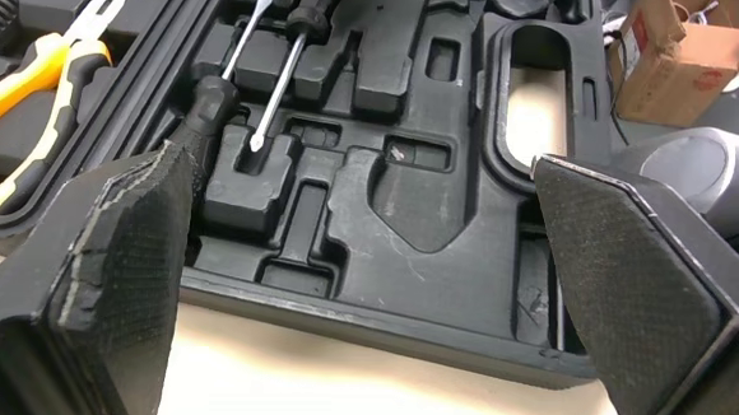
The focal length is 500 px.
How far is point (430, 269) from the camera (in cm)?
17.1
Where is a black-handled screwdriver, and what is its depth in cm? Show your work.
Position in the image: (196, 134)
Endpoints: (198, 85), (237, 100)
Span in the image = sqrt((237 - 198)^2 + (100 - 85)^2) = 42 px
Actual span: about 1.8 cm
Distance from the camera = focal length * actual span / span in the image = 500 * 1.8 / 42 = 21.4 cm
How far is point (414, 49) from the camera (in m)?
0.235
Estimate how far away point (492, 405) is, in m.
0.170
